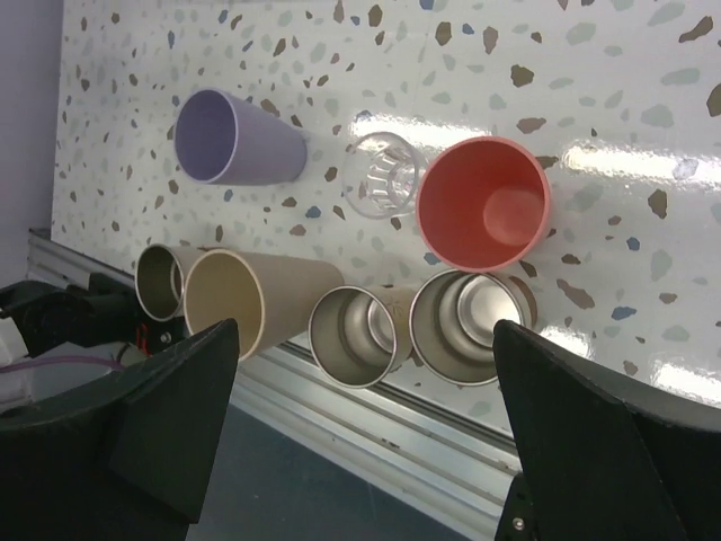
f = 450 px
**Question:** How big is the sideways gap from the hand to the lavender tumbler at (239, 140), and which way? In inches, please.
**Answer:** left by 4.0

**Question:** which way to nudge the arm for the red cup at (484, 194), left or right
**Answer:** right

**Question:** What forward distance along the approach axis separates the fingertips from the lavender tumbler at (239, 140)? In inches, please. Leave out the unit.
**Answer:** 8.8

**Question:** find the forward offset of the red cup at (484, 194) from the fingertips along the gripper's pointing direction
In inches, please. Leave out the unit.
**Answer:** 7.3

